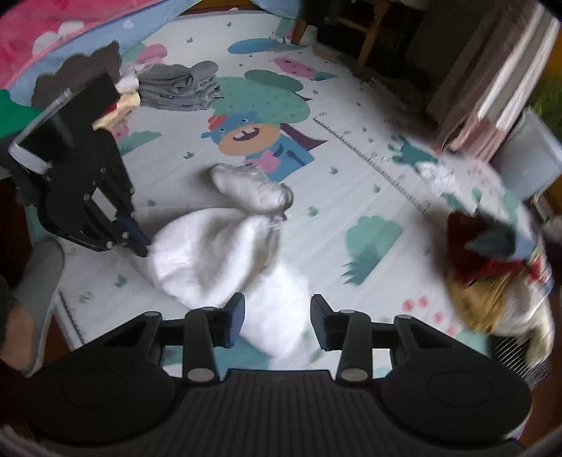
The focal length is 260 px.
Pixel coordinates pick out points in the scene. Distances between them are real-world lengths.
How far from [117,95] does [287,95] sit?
68.1 centimetres

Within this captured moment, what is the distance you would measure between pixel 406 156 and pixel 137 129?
30.15 inches

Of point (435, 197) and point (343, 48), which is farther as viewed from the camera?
point (343, 48)

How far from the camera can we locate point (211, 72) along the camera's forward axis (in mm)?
570

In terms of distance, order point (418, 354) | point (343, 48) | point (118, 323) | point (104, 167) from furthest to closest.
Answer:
1. point (343, 48)
2. point (118, 323)
3. point (104, 167)
4. point (418, 354)

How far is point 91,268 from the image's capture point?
37.4 centimetres

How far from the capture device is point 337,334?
96 mm

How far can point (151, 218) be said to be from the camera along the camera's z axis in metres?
0.449

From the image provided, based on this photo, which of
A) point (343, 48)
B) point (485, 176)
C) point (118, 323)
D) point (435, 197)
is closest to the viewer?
point (118, 323)

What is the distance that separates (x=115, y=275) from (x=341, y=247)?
42.0 centimetres

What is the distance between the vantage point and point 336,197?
55.8cm

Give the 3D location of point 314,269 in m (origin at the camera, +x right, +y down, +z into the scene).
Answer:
(0.065, 0.056, 0.464)

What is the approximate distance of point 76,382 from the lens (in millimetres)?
42

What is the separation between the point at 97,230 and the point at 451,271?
642mm

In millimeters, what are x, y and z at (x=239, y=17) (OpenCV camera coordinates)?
(-157, -882, 753)

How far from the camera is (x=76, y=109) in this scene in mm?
126

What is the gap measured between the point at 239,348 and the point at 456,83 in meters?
1.015

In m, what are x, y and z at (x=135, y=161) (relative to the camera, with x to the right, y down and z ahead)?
(-0.321, -0.173, 0.508)

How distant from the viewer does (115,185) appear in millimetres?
225

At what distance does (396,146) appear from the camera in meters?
0.716

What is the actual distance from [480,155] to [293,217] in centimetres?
75.4

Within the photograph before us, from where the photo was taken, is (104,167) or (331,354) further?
(331,354)

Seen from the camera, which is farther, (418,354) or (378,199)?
(378,199)
